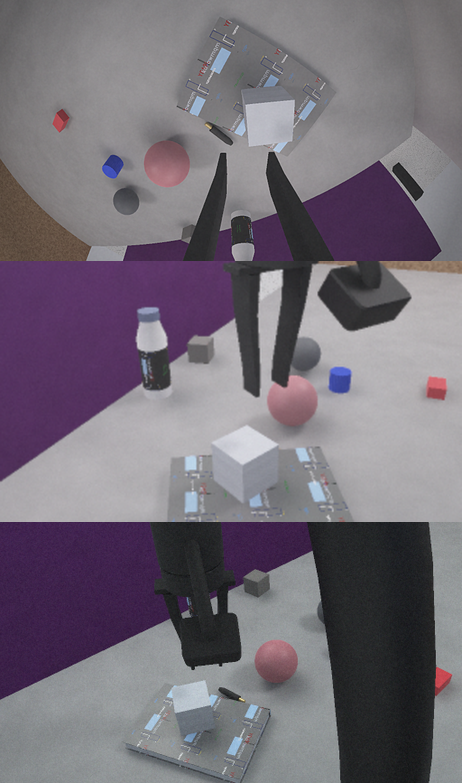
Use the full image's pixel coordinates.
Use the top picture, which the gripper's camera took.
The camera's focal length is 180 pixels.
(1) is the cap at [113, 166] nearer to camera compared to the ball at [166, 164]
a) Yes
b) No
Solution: b
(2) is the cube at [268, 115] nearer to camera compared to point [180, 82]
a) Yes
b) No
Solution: a
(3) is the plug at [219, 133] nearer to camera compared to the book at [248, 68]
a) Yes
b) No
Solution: b
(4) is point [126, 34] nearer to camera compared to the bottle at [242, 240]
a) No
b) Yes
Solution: b
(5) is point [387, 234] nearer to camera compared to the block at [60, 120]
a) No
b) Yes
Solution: a
